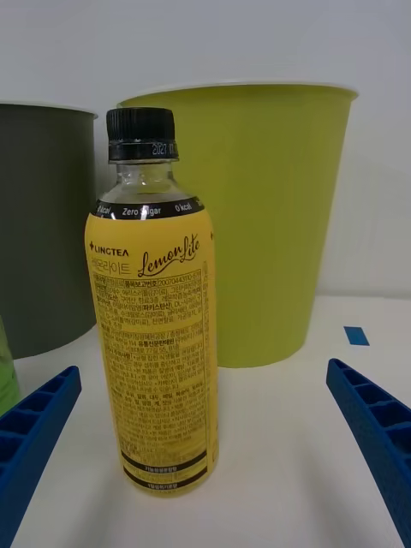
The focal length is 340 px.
**Let's figure out how wide the yellow-labelled bottle is. No need to be exact. Answer in a sentence.**
My estimate is 6 centimetres.

**Which is the closer of the two, the light green bin at (258, 223) or the yellow-labelled bottle? Tell me briefly.**
Should be the yellow-labelled bottle.

